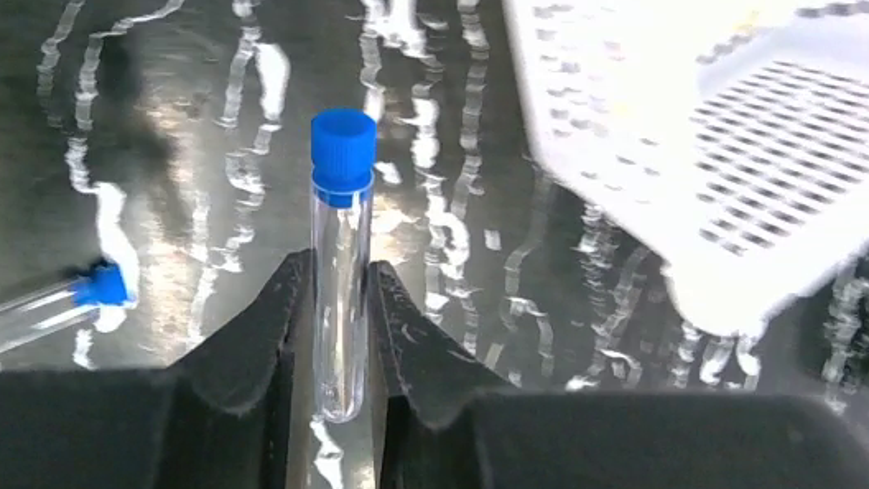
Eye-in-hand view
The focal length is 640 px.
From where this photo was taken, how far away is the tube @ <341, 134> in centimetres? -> Around 11.8 centimetres
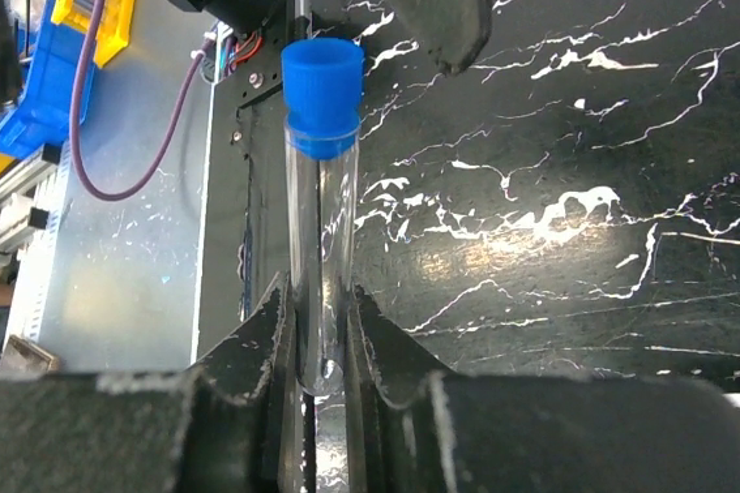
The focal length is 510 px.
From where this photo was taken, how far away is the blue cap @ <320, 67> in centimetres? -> Around 7.4 centimetres
